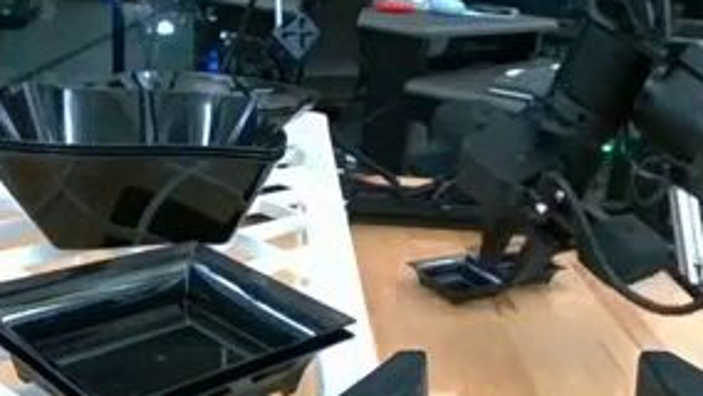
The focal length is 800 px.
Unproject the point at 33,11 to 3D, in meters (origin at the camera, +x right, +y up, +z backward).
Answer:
(-1.342, 0.793, -3.691)

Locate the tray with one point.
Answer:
(147, 325)

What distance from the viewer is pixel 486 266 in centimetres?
60.9

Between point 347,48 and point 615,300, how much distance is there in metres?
0.312

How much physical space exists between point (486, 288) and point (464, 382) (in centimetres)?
13.3

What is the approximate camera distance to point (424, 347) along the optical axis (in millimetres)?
529

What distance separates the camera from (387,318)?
0.569 meters

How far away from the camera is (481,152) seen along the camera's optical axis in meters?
0.508

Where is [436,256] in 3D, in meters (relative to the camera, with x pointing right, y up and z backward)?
(0.076, -0.051, -0.694)

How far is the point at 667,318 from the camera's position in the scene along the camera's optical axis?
609mm

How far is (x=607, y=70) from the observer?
1.569 ft

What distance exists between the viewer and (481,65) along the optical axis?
136.8cm

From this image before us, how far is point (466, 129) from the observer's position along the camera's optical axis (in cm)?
56.6
